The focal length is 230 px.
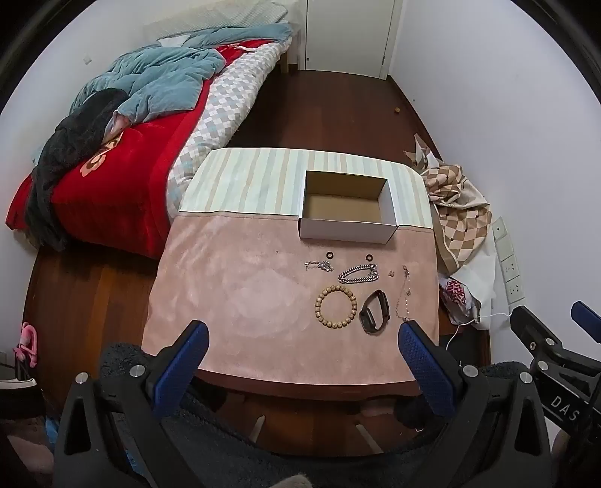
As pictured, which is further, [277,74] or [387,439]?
[277,74]

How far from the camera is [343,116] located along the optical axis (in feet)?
4.622

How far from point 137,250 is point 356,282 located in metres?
0.718

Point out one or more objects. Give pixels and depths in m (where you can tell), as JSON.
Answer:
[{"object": "thin silver chain", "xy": [319, 265]}, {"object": "black wristband", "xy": [375, 316], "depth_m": 0.393}, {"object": "table", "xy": [225, 300], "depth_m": 0.399}, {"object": "thin rose-gold necklace", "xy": [405, 293]}, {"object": "striped cloth", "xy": [244, 184], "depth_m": 0.516}, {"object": "bed", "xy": [113, 169], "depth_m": 0.479}]

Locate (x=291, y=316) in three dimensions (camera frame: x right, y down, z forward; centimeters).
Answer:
(-1.9, 10.7, 39.2)

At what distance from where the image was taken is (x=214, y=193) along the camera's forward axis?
1.652ft

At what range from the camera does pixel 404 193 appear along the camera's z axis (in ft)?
1.697

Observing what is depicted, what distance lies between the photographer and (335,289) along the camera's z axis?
0.411 meters

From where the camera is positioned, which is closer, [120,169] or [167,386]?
[167,386]

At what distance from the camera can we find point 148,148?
19.85 inches

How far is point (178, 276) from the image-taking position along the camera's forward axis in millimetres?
413

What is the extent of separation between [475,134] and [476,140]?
1.38 inches

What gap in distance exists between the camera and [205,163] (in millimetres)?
549

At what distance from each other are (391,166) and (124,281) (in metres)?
1.169

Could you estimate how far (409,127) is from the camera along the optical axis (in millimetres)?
1413

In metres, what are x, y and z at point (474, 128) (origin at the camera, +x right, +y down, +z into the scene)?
(0.865, -0.632, 0.781)

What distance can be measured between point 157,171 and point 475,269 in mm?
1109

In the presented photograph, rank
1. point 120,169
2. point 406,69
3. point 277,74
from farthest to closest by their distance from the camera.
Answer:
1. point 277,74
2. point 406,69
3. point 120,169
